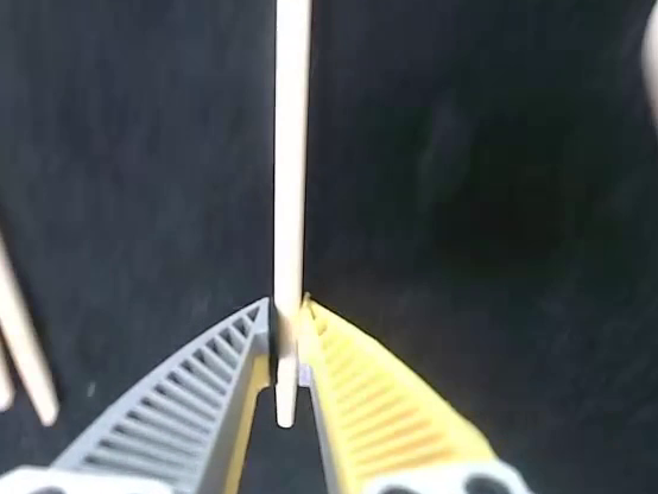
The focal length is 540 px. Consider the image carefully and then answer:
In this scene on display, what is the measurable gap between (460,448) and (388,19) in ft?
0.304

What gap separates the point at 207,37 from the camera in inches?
4.98

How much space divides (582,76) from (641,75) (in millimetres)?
15

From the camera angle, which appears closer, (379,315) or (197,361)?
(197,361)

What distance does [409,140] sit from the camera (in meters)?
0.140

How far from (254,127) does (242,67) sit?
0.050 ft

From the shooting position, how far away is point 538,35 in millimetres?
128

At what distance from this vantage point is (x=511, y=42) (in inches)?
5.07

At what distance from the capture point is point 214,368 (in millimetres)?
111

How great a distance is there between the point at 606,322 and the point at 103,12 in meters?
0.166

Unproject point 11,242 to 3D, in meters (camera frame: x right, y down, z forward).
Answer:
(-0.092, -0.001, 0.153)

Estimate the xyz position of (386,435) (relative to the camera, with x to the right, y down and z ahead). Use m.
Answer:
(0.010, 0.032, 0.094)

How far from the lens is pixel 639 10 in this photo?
0.127m

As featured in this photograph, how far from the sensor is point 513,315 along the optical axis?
0.553ft

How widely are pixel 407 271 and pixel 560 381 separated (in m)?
0.069

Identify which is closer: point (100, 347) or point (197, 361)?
point (197, 361)

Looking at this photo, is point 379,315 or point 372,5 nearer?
point 372,5

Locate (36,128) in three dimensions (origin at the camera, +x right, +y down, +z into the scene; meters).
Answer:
(-0.075, -0.030, 0.136)

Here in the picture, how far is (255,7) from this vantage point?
125 millimetres

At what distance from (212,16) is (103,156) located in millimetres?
47

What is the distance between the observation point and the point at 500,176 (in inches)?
5.73
